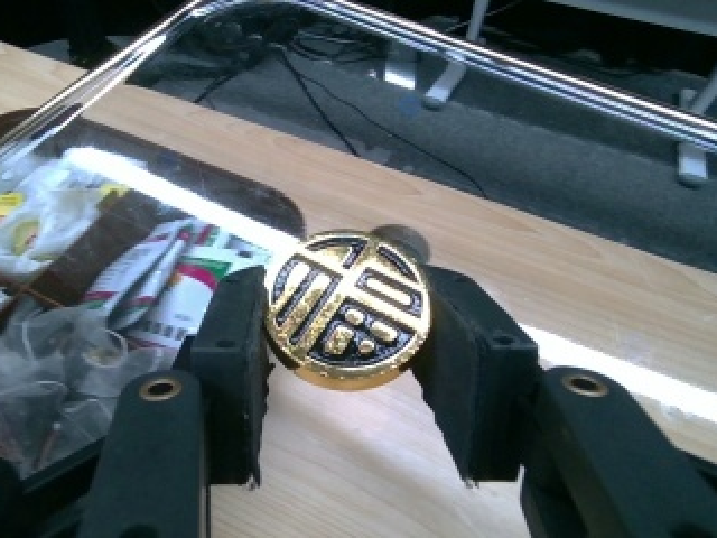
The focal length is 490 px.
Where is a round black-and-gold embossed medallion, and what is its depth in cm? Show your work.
Location: (348, 317)
Endpoints: (267, 310), (429, 310)
Size in the image = 429 - 267 = 162 px
True size ≈ 3.0 cm
Distance = focal length × true size / size in the image = 490 × 3.0 / 162 = 9.1 cm
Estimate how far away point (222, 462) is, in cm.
7.5
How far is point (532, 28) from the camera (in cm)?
180.4
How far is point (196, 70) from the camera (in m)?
1.708
